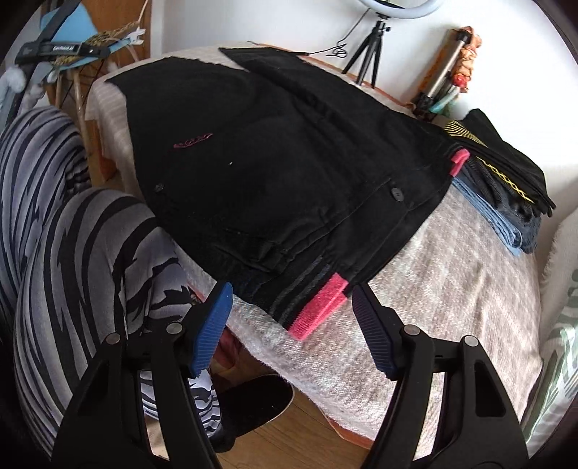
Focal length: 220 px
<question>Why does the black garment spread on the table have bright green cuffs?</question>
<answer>Its cuffs are pink, not green.</answer>
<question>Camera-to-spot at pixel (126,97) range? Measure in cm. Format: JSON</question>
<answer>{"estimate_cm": 25.2}</answer>
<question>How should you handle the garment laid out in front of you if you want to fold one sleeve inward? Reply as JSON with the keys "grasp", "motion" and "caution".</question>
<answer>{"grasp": "pinch the fabric at the cuff of the sleeve", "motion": "lift it slightly and lay it across the body of the garment", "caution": "avoid pinching the table covering along with the sleeve"}</answer>
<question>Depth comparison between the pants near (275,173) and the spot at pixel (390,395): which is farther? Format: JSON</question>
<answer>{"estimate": "pants near (275,173)"}</answer>
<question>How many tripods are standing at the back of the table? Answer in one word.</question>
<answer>One</answer>
